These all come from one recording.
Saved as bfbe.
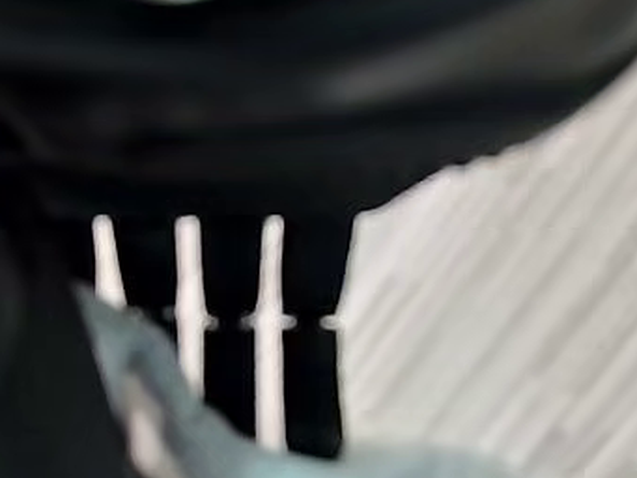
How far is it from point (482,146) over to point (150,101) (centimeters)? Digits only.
3.8
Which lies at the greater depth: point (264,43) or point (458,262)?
point (458,262)
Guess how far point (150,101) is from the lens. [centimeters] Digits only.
5.4
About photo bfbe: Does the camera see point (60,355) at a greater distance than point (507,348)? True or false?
false
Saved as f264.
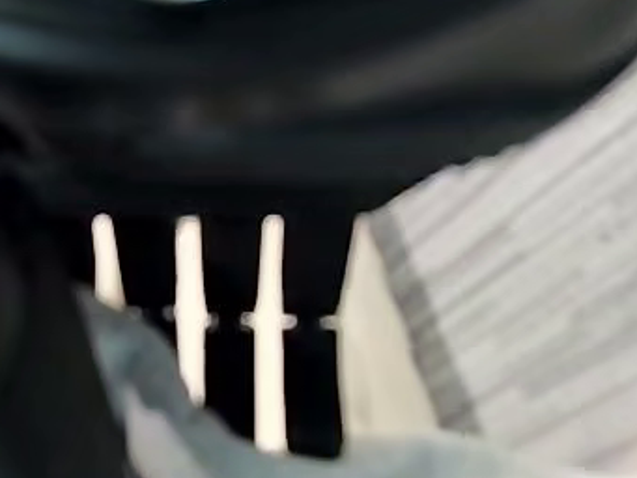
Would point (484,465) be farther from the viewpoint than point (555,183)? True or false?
false
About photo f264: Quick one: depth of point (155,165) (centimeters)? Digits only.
5.9
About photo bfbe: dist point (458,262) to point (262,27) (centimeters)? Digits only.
105.2
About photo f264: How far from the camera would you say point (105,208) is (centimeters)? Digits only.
6.7
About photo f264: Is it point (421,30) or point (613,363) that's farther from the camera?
point (613,363)
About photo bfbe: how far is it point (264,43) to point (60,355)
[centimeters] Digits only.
3.7
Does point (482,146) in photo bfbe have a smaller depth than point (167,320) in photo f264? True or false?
true
